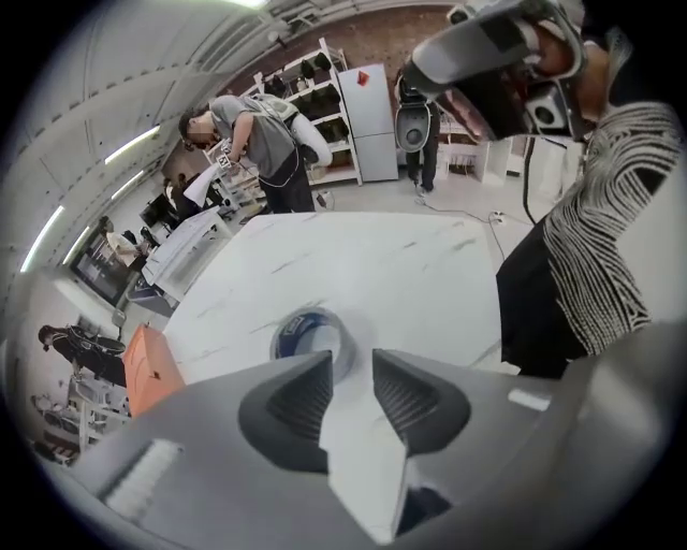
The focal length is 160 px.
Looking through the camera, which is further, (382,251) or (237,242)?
(237,242)

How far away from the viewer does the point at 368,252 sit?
0.28 meters

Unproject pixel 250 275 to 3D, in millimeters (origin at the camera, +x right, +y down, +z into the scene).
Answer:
(-214, 6, 334)

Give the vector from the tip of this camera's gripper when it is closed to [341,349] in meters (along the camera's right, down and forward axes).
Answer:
(-0.011, 0.024, 0.044)

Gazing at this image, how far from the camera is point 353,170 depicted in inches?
86.11

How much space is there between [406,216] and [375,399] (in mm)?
325

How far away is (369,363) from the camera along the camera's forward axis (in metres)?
0.17

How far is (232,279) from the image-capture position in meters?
0.34

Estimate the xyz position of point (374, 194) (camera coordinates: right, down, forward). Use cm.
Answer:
(36.9, -100.2, 194.1)

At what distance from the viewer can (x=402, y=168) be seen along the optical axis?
2.25 meters

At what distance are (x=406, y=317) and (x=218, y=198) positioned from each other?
388.4 cm

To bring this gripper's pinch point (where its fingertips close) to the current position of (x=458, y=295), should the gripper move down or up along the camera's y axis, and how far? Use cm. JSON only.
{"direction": "up", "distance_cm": 2.2}

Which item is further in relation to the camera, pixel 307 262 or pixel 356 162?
pixel 356 162

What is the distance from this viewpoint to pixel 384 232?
1.007ft

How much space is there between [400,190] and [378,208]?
1.588 feet

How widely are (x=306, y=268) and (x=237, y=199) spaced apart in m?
4.01

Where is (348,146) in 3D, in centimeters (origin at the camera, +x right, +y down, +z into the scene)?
(3.8, -164.0, 178.3)

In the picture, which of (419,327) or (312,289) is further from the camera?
(312,289)

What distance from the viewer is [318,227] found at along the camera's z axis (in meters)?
0.38

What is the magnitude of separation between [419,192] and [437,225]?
1754 millimetres

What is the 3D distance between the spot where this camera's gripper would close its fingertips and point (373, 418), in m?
0.11

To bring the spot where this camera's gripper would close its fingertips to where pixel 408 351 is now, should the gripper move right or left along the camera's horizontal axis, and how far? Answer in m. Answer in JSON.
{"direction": "right", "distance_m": 0.066}

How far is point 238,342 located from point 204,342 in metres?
0.10

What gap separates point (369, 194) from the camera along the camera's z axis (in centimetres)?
196.9

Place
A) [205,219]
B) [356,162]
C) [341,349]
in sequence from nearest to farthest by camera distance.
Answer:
1. [341,349]
2. [205,219]
3. [356,162]

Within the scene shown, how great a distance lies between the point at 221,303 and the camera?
30.4 cm

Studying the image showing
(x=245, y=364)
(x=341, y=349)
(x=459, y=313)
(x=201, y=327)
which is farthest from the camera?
(x=201, y=327)
